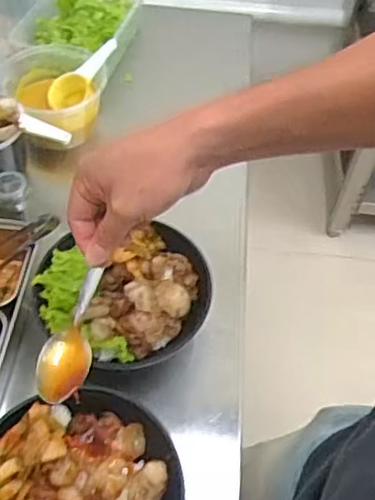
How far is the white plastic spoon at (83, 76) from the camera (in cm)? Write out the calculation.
Edges: (46, 97), (117, 45)
True size across the line of sight ≈ 12.4 cm
Size in pixels = √((117 - 46)² + (97 - 45)²) = 88 px
Focal length ≈ 580 px
Depth = focal length × true size / size in pixels = 580 × 12.4 / 88 = 81.7 cm
